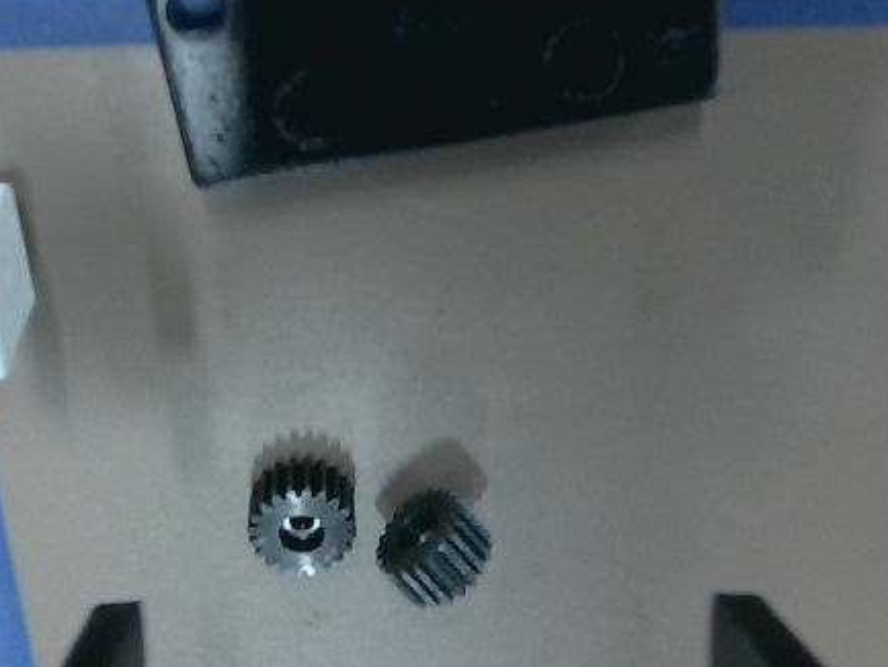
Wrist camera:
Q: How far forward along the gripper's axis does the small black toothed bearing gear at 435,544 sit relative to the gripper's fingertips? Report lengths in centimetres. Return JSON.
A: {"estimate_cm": 3.1}
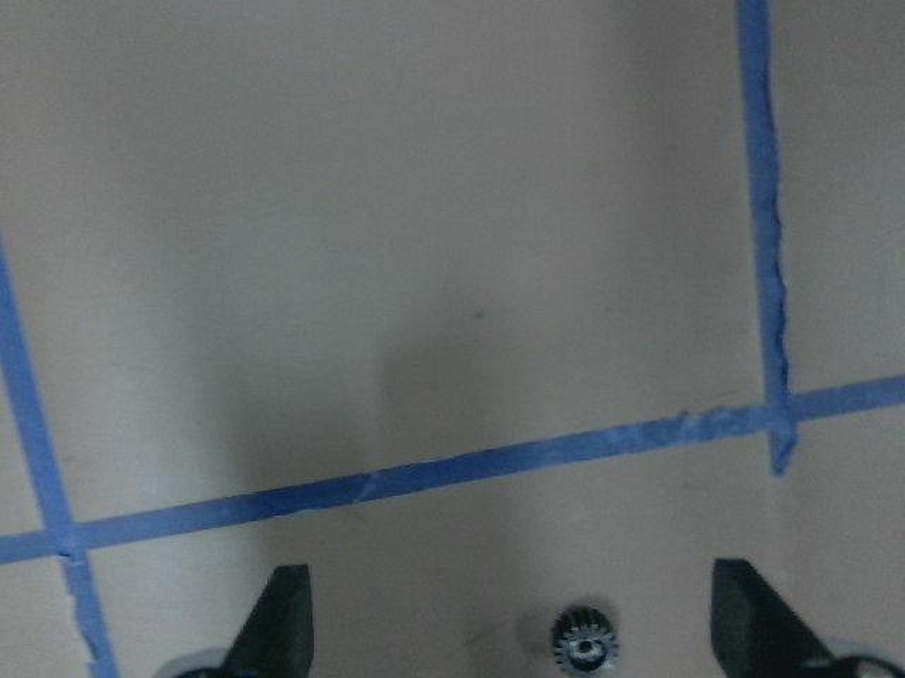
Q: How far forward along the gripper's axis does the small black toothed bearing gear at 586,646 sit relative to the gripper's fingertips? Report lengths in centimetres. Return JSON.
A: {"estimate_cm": 5.8}
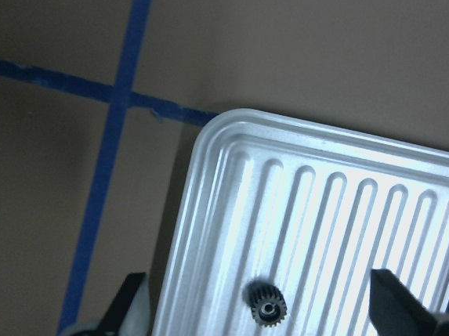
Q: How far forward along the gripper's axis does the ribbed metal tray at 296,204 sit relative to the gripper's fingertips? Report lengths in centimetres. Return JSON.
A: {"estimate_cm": 6.5}
